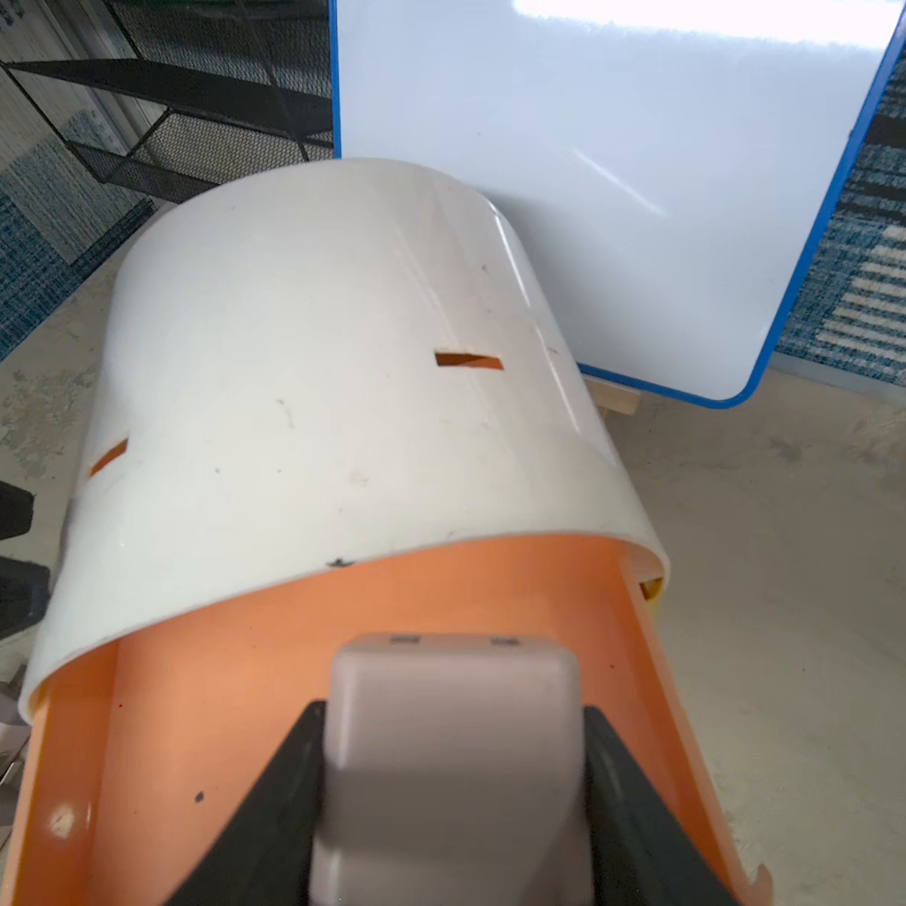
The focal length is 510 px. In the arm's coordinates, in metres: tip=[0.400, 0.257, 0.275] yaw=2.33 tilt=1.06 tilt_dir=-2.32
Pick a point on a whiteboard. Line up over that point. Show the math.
Whiteboard: at (657, 130)
Going straight down, the gripper lands at: (458, 739)
Gap right in the image ≈ 0.101 m
Gap up in the image ≈ 0.275 m
Image right, in the arm's axes = (cos(yaw), sin(yaw)) = (cos(2.33), sin(2.33)) = (-0.688, 0.725)
Image up, in the arm's axes = (-sin(yaw), cos(yaw)) = (-0.725, -0.688)
Move = gap right × image right + gap up × image up = 0.101 × (-0.688, 0.725) + 0.275 × (-0.725, -0.688) = (-0.269, -0.116) m
Target = tip + move = (0.400, 0.257) + (-0.269, -0.116) = (0.131, 0.141) m
Length of the move = √((-0.269)² + (-0.116)²) = 0.293 m
Lined up before the move (within 0.02 m)? 0.293 ≥ 0.02, so no
